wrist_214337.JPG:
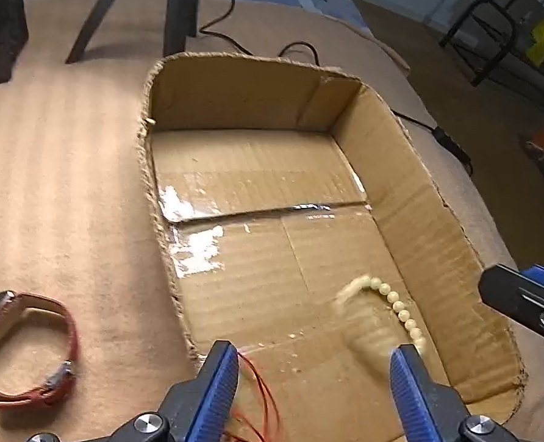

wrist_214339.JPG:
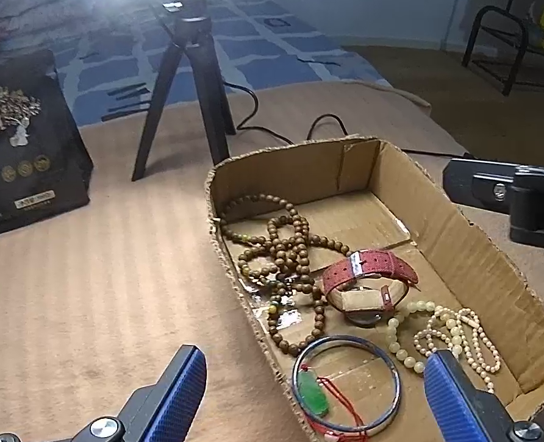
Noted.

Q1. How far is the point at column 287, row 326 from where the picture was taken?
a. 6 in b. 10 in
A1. b

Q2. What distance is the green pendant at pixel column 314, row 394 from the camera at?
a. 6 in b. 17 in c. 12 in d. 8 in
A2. d

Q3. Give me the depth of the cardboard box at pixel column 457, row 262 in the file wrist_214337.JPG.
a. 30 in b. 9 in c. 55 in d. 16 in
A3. b

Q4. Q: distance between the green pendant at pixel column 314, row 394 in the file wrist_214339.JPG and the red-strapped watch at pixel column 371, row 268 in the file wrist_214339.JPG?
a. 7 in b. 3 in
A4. b

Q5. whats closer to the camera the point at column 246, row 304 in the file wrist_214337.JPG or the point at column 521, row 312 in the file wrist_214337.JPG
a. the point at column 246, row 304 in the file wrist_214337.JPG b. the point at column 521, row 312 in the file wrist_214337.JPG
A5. b

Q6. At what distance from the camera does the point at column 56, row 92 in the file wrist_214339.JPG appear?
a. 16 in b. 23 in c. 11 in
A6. c

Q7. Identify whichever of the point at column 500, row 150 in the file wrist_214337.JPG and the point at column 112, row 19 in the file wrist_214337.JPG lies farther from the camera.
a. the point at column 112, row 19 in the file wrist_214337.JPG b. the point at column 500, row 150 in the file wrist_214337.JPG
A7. b

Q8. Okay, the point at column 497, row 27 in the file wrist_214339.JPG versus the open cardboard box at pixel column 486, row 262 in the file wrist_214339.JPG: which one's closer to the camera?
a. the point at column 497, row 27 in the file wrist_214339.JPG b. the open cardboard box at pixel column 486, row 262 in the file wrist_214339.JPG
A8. b

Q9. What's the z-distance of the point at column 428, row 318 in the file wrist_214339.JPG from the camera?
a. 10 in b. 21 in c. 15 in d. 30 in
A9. a

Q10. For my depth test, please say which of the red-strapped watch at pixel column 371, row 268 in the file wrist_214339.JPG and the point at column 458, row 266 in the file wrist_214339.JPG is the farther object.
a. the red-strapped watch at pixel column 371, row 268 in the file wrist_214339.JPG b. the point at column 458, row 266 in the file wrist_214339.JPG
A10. b

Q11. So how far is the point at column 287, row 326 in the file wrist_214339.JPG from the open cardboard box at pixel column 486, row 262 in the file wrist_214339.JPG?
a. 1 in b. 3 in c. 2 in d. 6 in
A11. d

